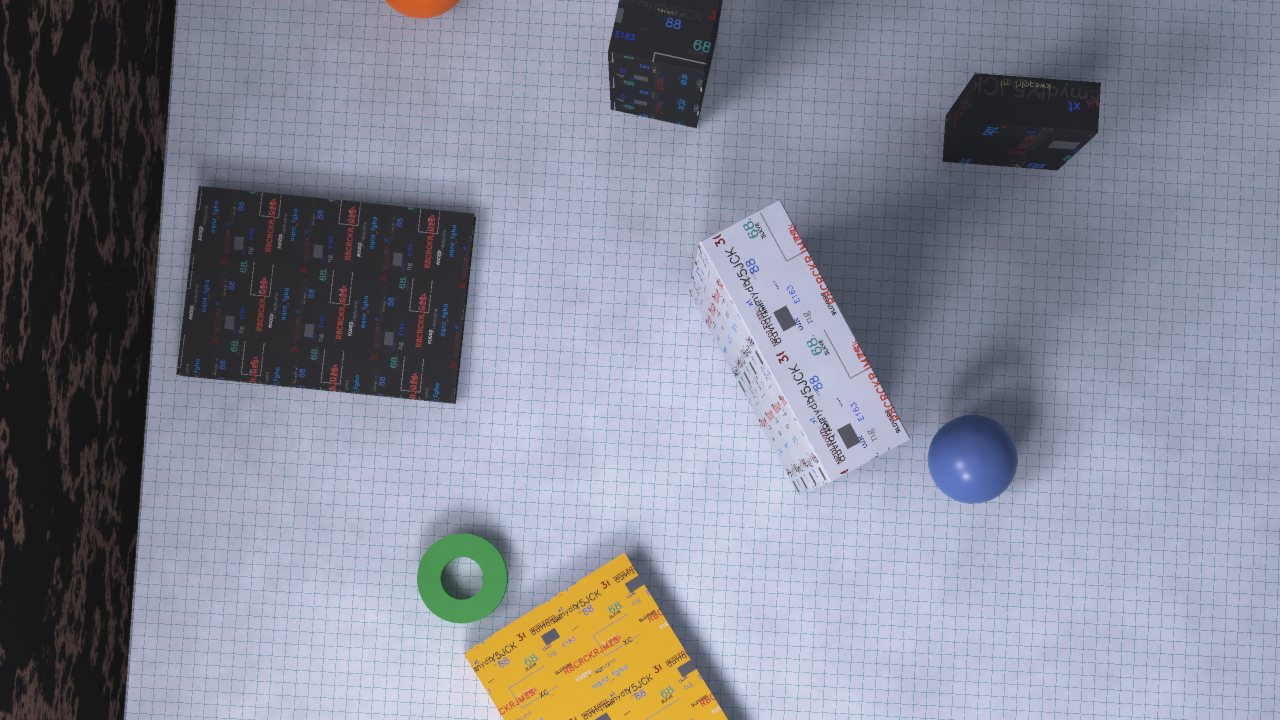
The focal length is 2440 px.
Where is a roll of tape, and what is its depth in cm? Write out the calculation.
Pixel: (437, 566)
Edges: (417, 578), (507, 578)
Apparent size = 507 - 417 = 90 px
True size ≈ 6.7 cm
Distance from the camera = focal length * true size / apparent size = 2440 * 6.7 / 90 = 181.6 cm
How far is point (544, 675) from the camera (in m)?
1.816
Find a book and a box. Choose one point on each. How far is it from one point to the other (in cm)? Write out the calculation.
Book: pixel (326, 294), depth ≈ 184.4 cm
Box: pixel (792, 349), depth ≈ 156.1 cm
Gap across the image ≈ 33.8 cm
Depth gap = 184.4 - 156.1 = 28.3 cm
Straight-line distance = sqrt(gap across the image^2 + depth gap^2) = sqrt(33.8^2 + 28.3^2) = 44.1 cm
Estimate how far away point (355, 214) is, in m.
1.849
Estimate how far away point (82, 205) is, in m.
2.257
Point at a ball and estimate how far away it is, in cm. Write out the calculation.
Pixel: (972, 459)
Edges: (928, 459), (1017, 459)
Apparent size = 1017 - 928 = 89 px
True size ≈ 6.5 cm
Distance from the camera = focal length * true size / apparent size = 2440 * 6.5 / 89 = 178.2 cm
